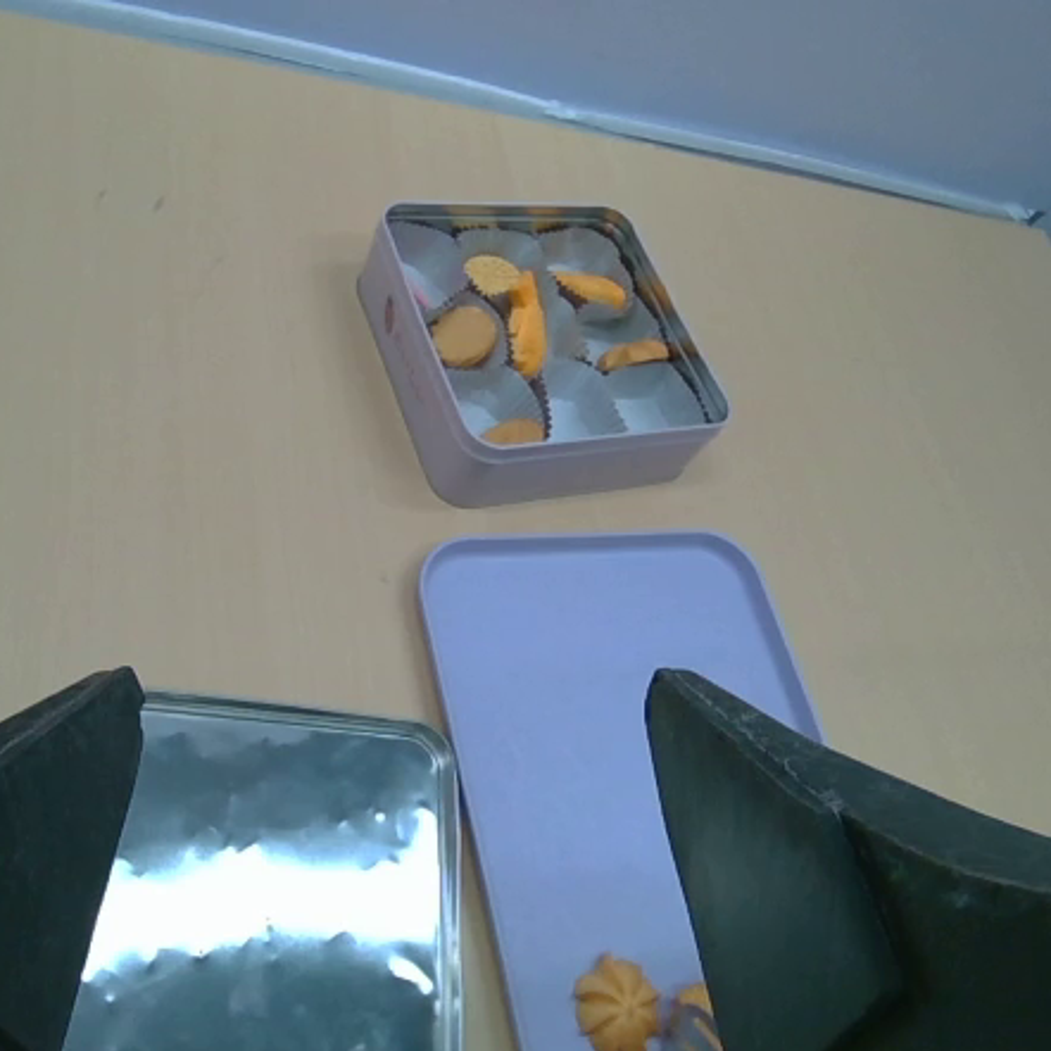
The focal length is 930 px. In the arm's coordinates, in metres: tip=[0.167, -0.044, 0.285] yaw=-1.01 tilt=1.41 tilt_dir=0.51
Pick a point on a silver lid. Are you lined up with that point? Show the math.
Silver lid: at (272, 928)
Spot straight below the gripper: (216, 945)
Error right in the image ≈ 0.023 m
Error up in the image ≈ 0.008 m
Image right, in the arm's axes = (cos(yaw), sin(yaw)) = (cos(-1.01), sin(-1.01)) = (0.532, -0.847)
Image up, in the arm's axes = (-sin(yaw), cos(yaw)) = (0.847, 0.532)
Move = error right * image right + error up * image up = 0.023 * (0.532, -0.847) + 0.008 * (0.847, 0.532) = (0.019, -0.015) m
Target = tip + move = (0.167, -0.044) + (0.019, -0.015) = (0.186, -0.059) m
Distance to move = sqrt(0.019^2 + (-0.015)^2) = 0.024 m
Lined up (within 0.02 m)? 0.024 >= 0.02, so no
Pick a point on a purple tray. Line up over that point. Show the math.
Purple tray: at (590, 645)
Spot straight below the gripper: (216, 945)
Error right in the image ≈ 0.184 m
Error up in the image ≈ 0.164 m
Image right, in the arm's axes = (cos(yaw), sin(yaw)) = (cos(-1.01), sin(-1.01)) = (0.532, -0.847)
Image up, in the arm's axes = (-sin(yaw), cos(yaw)) = (0.847, 0.532)
Move = error right * image right + error up * image up = 0.184 * (0.532, -0.847) + 0.164 * (0.847, 0.532) = (0.237, -0.069) m
Target = tip + move = (0.167, -0.044) + (0.237, -0.069) = (0.404, -0.113) m
Distance to move = sqrt(0.237^2 + (-0.069)^2) = 0.247 m
Lined up already (within 0.02 m)? 0.247 >= 0.02, so no
